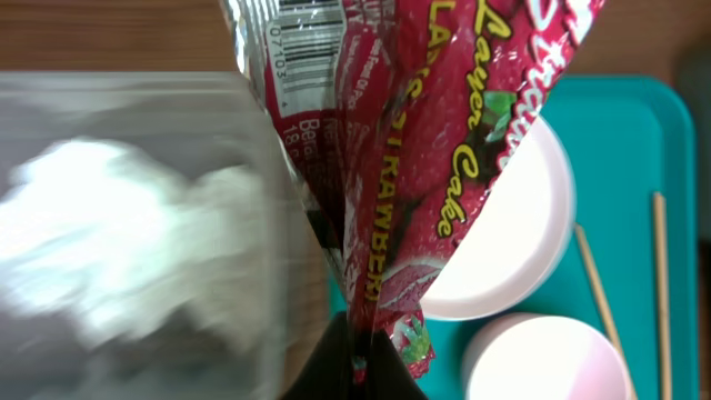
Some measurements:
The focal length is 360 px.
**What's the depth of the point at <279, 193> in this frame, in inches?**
around 11.1 inches

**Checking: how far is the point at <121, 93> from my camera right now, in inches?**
around 11.0 inches

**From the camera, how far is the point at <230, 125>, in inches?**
around 11.1 inches

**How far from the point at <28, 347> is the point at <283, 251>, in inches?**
around 8.0 inches

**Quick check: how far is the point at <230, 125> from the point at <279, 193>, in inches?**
around 2.6 inches

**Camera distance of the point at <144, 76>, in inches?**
around 11.1 inches

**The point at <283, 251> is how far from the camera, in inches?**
around 11.2 inches

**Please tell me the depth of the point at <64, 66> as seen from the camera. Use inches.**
around 11.0 inches

